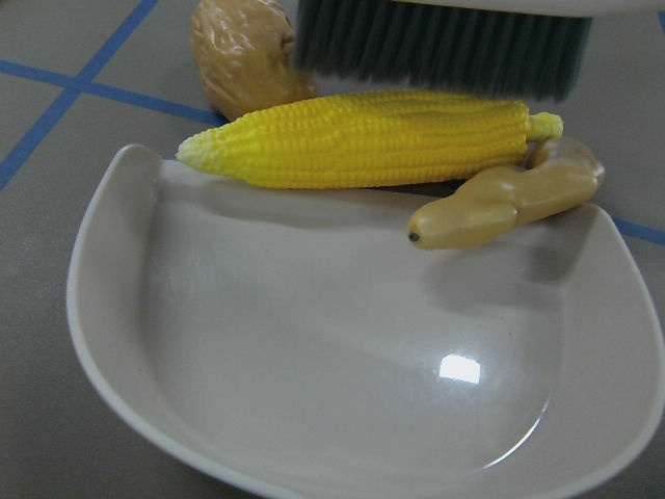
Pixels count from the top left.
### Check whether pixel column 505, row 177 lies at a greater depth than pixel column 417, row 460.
yes

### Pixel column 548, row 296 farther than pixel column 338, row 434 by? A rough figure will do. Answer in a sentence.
The camera's distance to pixel column 548, row 296 is greater than its distance to pixel column 338, row 434 by 5 centimeters.

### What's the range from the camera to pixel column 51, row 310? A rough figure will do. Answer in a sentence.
The z-distance from the camera to pixel column 51, row 310 is 21 centimeters.

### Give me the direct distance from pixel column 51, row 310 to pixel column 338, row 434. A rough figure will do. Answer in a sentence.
The Euclidean distance from pixel column 51, row 310 to pixel column 338, row 434 measures 13 centimeters.

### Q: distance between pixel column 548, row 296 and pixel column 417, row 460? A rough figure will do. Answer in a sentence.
As the crow flies, pixel column 548, row 296 to pixel column 417, row 460 is 11 centimeters.

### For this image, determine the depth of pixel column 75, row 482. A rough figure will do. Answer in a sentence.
Pixel column 75, row 482 is at a depth of 17 centimeters.

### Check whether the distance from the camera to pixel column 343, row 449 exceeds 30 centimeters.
no

